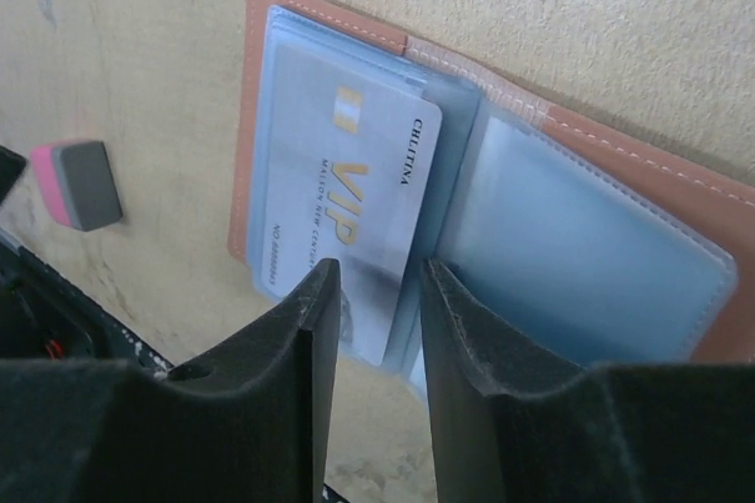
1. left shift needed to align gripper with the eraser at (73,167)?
Yes
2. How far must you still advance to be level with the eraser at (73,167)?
98 millimetres
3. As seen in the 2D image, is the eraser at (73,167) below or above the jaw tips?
Above
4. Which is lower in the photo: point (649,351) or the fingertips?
Point (649,351)
